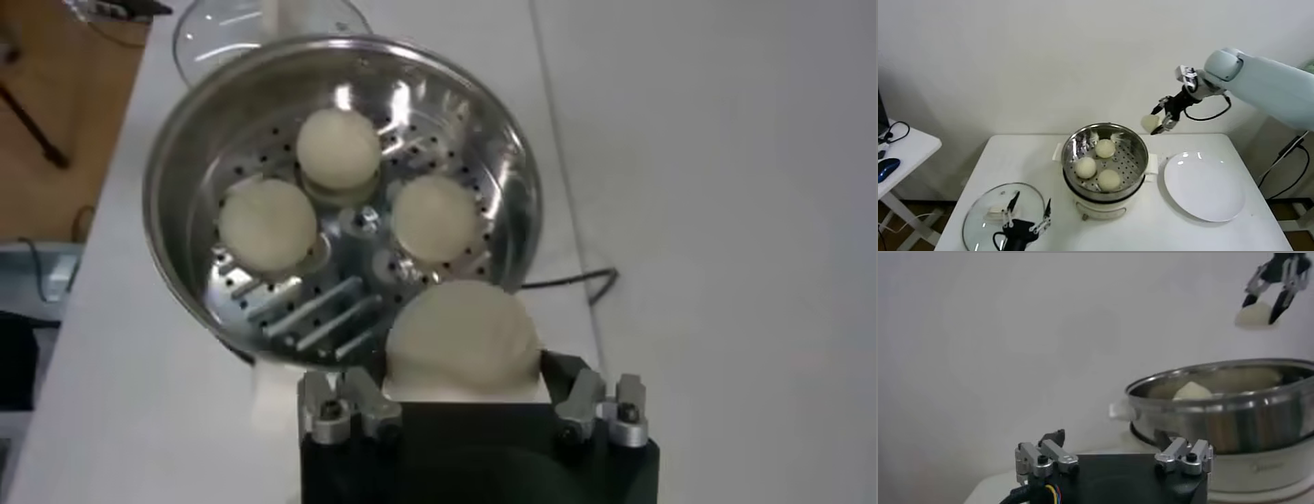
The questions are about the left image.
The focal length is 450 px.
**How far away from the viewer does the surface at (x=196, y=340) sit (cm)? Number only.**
48.2

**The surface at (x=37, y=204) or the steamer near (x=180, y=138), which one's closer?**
steamer near (x=180, y=138)

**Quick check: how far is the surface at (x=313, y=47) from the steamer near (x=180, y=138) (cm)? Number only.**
13.8

